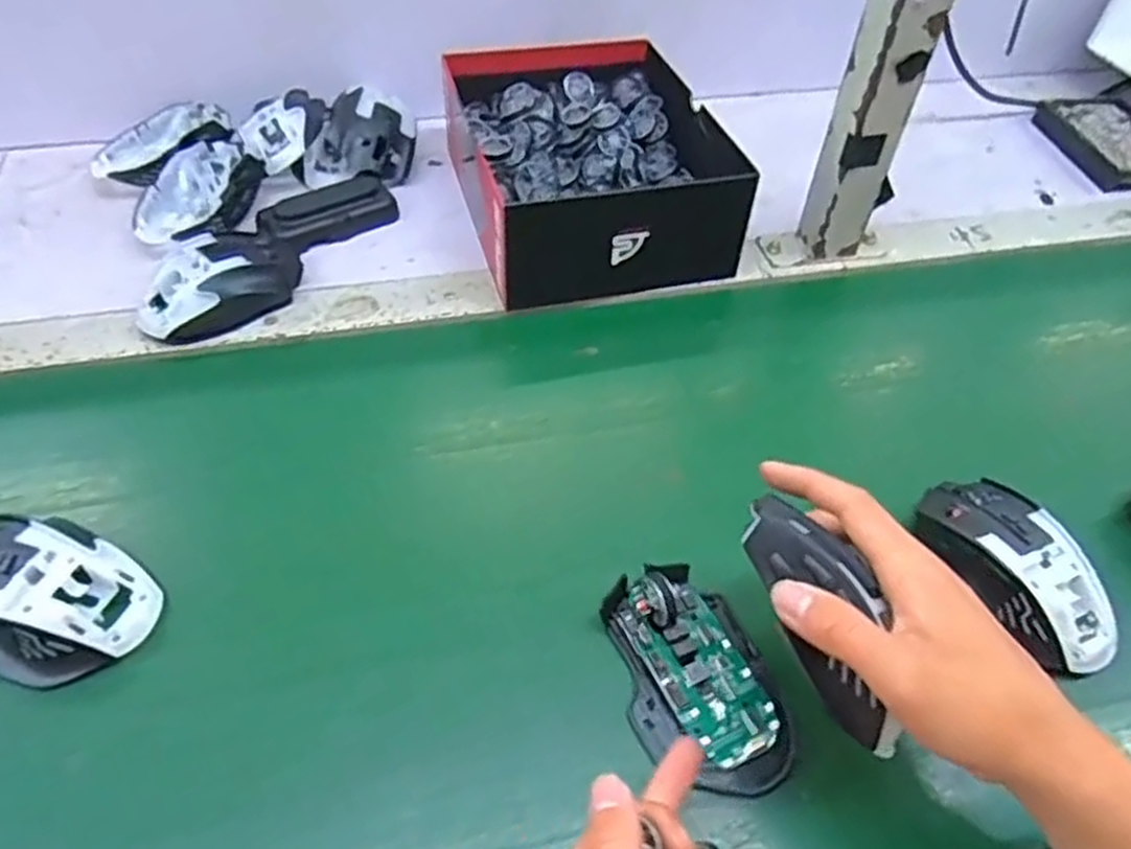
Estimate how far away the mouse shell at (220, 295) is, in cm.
56.1
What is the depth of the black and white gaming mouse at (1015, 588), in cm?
43.0
